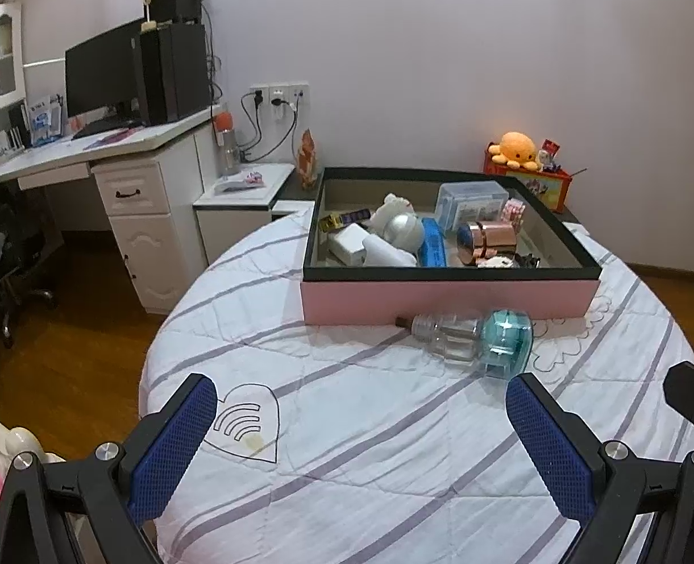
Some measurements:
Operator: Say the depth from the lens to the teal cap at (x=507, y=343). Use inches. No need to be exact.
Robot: 9 in.
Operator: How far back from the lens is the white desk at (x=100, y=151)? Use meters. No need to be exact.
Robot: 0.88 m.
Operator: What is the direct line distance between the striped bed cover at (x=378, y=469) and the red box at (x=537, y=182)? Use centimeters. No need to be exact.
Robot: 127 cm.
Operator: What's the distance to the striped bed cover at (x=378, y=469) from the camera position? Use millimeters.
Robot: 195 mm.
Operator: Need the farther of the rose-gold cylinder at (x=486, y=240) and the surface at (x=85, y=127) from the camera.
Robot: The surface at (x=85, y=127).
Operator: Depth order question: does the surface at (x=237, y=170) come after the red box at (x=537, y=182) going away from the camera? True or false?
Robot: True.
